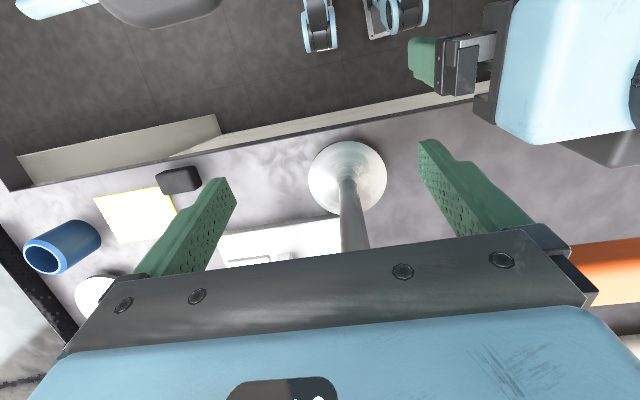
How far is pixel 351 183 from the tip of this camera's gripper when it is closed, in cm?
17.1

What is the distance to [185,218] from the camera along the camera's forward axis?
121mm

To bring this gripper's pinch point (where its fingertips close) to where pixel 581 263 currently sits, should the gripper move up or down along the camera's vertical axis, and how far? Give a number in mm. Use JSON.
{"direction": "down", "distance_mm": 48}

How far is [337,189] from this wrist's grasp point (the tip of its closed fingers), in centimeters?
19.4

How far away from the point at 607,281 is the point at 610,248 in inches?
0.86

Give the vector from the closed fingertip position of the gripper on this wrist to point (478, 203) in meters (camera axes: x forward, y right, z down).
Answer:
(-0.062, 0.055, 0.016)

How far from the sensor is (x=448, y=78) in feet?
0.41

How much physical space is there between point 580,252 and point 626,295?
0.03m

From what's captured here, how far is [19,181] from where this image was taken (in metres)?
0.45

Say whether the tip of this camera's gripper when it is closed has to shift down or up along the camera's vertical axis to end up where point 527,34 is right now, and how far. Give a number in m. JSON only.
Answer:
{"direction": "up", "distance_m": 0.041}

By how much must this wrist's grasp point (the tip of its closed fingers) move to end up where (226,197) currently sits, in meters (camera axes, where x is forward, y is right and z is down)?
(-0.002, -0.054, 0.014)

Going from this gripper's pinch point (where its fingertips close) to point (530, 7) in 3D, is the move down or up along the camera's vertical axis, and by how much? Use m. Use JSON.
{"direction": "up", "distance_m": 0.048}

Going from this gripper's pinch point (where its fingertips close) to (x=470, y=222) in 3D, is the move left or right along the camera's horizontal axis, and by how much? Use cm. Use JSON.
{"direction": "right", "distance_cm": 5.2}

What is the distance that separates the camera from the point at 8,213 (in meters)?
0.45

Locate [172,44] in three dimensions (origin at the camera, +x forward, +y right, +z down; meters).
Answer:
(1.126, -0.642, -0.677)

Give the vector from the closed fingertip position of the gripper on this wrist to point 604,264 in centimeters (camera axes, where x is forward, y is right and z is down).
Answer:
(-2.0, 14.5, 4.8)

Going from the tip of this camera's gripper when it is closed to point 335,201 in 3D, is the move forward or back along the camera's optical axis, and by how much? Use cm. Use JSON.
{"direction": "forward", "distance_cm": 21.3}

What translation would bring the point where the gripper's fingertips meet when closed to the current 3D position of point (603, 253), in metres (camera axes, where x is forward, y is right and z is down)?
(-0.014, 0.151, 0.044)

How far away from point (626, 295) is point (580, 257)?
0.085 ft

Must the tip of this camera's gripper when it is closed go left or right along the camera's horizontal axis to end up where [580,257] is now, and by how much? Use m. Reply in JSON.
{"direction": "right", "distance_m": 0.139}
